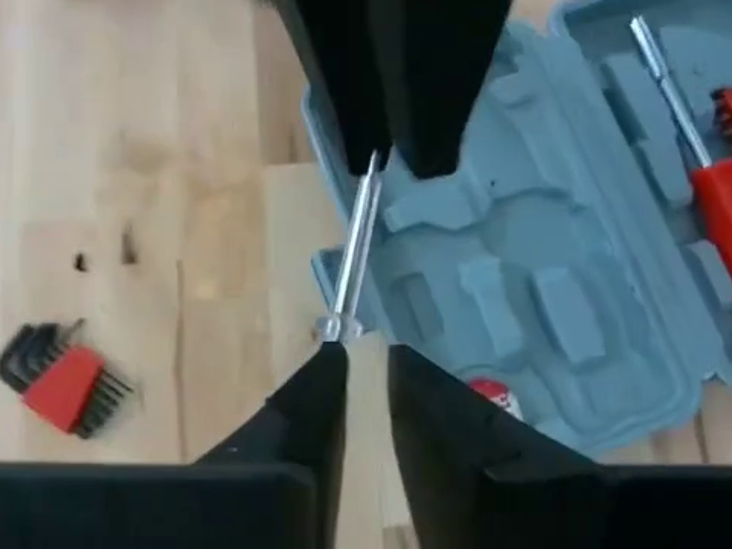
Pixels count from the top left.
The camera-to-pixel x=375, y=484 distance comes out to 22.8 centimetres.
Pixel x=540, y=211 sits 24.4 centimetres from the camera.
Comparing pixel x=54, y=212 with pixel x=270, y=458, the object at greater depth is pixel x=54, y=212.
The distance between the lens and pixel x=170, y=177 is 24.4 centimetres.
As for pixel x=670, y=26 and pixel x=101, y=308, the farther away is pixel x=670, y=26.
